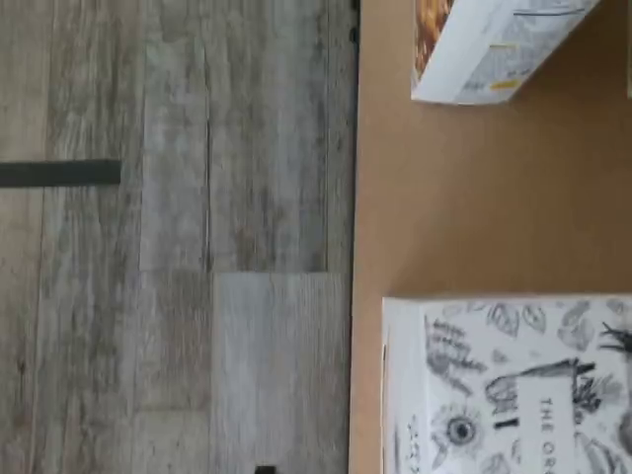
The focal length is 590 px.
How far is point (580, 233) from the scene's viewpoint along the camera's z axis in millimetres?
350

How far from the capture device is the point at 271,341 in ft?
1.393

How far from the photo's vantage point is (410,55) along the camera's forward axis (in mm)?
361

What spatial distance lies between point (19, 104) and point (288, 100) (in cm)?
19.9

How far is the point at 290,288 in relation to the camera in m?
0.428

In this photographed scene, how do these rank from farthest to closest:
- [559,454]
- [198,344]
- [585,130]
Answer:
[198,344] → [585,130] → [559,454]

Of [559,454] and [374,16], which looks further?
[374,16]

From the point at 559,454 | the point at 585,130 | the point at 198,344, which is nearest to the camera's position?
the point at 559,454

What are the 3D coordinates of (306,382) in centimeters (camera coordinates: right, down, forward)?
(-1.3, 9.5, 42.2)

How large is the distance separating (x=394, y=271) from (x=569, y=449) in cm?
19.7

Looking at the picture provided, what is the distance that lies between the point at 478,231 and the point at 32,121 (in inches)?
12.96

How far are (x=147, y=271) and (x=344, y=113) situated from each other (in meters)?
0.183

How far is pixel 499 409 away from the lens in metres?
0.164

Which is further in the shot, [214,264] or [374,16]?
[214,264]

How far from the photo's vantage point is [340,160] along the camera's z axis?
435 millimetres

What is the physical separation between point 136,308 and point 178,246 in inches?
2.09

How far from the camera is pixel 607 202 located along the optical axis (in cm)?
35.1

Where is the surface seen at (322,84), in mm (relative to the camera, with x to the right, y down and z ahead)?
(-1, -121, 440)

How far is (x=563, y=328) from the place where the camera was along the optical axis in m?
0.166

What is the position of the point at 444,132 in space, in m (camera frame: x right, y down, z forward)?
(0.072, -0.069, 0.357)

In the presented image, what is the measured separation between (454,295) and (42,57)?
345mm

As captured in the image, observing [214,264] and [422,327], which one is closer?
[422,327]

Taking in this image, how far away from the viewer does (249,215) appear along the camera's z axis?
43.2cm
